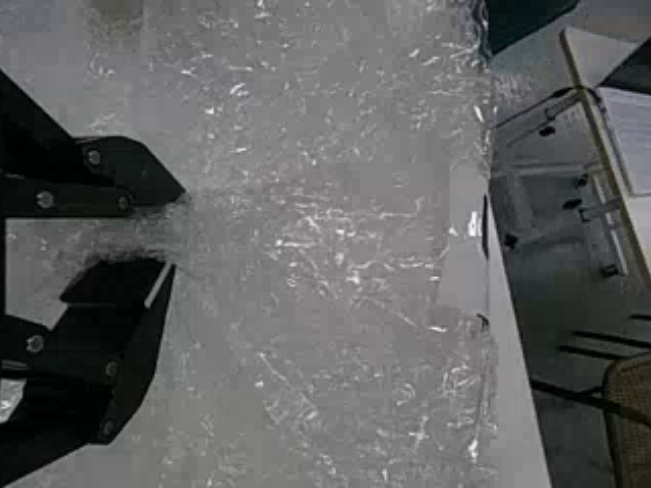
Question: What depth would a depth sensor at the camera report for point column 607, row 135?
Options: 0.82 metres | 1.25 metres
Answer: 0.82 metres

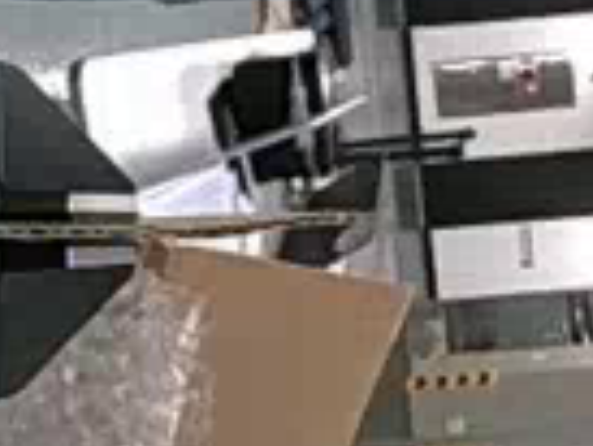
Question: What depth would a depth sensor at the camera report for point column 235, row 192?
Options: 2.17 metres | 1.00 metres | 1.48 metres | 3.20 metres
Answer: 1.48 metres

